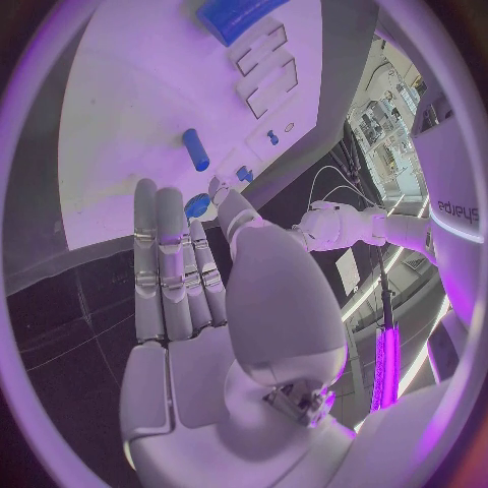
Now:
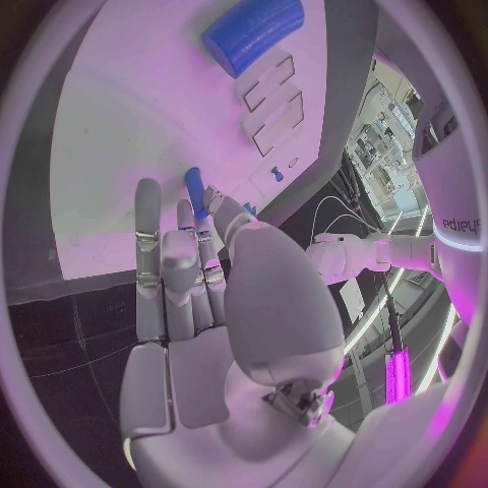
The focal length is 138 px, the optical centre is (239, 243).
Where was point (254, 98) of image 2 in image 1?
[247, 63]
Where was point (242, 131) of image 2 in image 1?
[236, 95]
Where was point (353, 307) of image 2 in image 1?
[348, 280]
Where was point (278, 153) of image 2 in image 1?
[272, 116]
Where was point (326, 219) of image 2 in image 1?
[324, 188]
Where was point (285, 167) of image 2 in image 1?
[280, 131]
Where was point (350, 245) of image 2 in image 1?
[345, 214]
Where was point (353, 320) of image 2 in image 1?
[347, 293]
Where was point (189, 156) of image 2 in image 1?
[186, 118]
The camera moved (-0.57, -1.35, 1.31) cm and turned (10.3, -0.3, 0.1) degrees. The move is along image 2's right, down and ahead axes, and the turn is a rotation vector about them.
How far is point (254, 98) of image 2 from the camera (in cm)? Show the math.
Same point in image 1: (247, 63)
Lens distortion: too large to triangulate
Estimated depth ~ 9.5 cm
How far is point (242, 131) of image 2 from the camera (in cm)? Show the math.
Same point in image 1: (236, 95)
Lens distortion: too large to triangulate
Estimated depth ~ 13.3 cm
